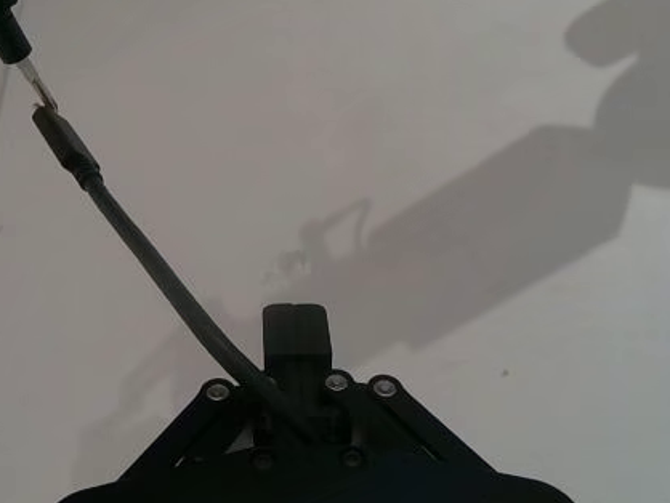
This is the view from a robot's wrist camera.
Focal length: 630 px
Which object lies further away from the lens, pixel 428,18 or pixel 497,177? Pixel 428,18.
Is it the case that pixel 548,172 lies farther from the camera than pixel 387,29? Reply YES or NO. NO.
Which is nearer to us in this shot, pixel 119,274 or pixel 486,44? Pixel 486,44.
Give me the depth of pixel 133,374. 40.4 centimetres.
